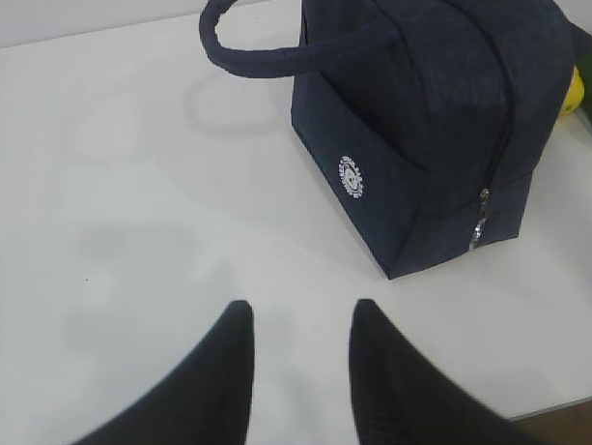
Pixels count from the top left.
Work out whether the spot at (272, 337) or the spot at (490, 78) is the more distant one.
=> spot at (272, 337)
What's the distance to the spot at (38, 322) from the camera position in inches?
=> 15.3
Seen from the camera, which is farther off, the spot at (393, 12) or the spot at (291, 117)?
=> spot at (291, 117)
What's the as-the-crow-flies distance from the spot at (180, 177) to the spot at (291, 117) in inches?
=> 5.2
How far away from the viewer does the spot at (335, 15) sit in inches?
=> 12.8
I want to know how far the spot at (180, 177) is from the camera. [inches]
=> 18.5
